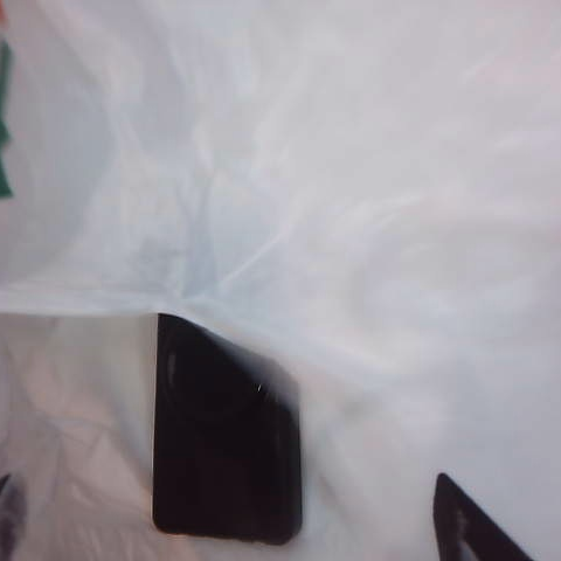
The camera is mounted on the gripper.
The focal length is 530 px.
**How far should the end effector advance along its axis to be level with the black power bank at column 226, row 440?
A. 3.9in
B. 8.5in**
A

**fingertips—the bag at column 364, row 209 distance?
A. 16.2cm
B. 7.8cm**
A

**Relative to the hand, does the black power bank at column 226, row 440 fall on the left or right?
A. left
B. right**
A

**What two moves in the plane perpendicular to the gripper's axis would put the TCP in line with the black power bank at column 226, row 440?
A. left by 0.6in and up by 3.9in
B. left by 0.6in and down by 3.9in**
B

